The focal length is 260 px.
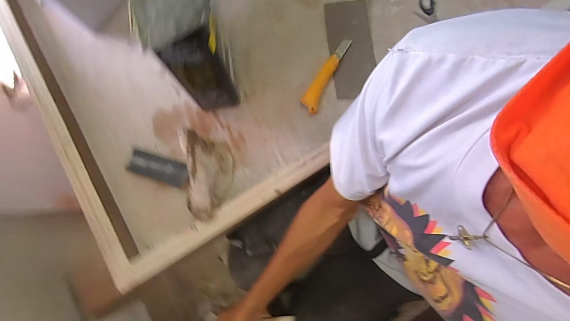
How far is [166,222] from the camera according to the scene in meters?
0.510

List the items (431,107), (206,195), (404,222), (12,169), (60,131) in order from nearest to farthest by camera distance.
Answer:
(431,107) < (404,222) < (206,195) < (60,131) < (12,169)

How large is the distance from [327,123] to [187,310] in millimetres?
694

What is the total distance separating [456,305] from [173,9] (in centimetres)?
47.2

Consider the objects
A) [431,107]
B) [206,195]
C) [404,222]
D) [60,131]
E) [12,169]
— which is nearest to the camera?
[431,107]

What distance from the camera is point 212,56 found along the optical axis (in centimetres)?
38.1

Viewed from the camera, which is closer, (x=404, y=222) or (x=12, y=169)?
(x=404, y=222)

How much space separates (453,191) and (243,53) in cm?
49.0

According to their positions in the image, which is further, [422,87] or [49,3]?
[49,3]

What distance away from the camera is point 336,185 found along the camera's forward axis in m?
0.375

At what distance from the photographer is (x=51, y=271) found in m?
0.824

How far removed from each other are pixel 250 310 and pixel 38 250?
2.528 ft

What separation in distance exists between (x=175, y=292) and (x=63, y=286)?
36.1 cm

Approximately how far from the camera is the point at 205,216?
466mm

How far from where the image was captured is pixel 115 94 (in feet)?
1.896

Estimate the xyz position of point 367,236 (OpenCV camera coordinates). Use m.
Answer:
(0.161, 0.149, 0.518)

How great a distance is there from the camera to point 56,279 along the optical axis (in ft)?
2.719

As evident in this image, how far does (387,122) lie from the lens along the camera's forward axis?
244 mm

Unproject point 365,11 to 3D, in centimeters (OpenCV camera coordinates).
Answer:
(17.6, -32.8, 58.2)

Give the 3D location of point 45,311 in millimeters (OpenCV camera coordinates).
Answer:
(-712, 451, 789)

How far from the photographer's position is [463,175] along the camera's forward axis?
19.8 centimetres

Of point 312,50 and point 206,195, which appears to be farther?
point 312,50

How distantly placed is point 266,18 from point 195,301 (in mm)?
807
